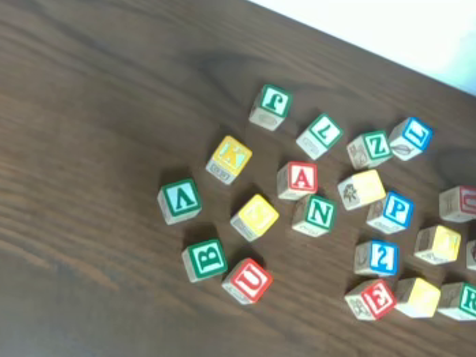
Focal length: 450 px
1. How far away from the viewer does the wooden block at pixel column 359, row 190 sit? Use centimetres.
44.4cm.
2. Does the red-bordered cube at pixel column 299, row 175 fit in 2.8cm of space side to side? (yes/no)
No.
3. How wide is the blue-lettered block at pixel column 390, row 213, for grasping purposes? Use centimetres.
4.0cm.
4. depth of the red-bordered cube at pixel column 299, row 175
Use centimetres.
43.2cm.
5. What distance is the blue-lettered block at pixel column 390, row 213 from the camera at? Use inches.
17.5in.
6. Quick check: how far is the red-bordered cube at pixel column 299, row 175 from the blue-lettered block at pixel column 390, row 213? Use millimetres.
103mm.
